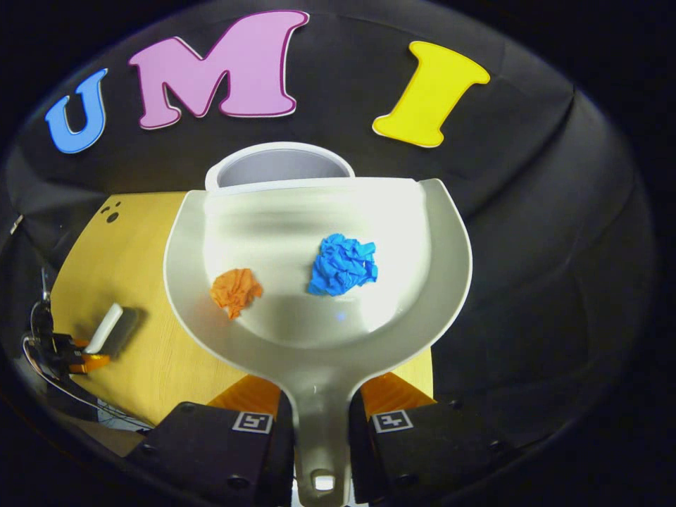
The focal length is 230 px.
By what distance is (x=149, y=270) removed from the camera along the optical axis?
41.0 cm

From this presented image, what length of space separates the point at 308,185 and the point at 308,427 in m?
0.18

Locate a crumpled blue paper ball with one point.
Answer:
[343,264]

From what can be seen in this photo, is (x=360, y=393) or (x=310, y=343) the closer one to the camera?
(x=360, y=393)

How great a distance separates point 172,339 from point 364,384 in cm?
43.8

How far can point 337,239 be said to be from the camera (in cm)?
17.4

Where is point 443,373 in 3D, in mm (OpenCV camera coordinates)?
(389, 479, 636)

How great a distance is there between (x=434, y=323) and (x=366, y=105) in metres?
0.38

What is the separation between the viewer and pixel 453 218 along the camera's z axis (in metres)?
0.15

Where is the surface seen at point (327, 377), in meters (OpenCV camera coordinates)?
(-0.004, 0.078, 0.108)

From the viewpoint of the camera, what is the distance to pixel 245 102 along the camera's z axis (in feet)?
0.92

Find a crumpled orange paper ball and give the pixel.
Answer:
[235, 290]

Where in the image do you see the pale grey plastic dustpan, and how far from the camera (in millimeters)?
(430, 281), 157 millimeters

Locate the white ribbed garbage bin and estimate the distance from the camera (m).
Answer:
(278, 166), 0.382 m

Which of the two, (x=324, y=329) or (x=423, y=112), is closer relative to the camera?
(x=324, y=329)

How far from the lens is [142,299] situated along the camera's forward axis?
362mm

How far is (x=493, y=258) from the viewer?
555mm

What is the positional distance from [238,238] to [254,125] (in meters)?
0.32

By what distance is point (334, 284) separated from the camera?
16.3 centimetres

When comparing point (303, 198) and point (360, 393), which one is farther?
point (303, 198)

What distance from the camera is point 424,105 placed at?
28.6cm
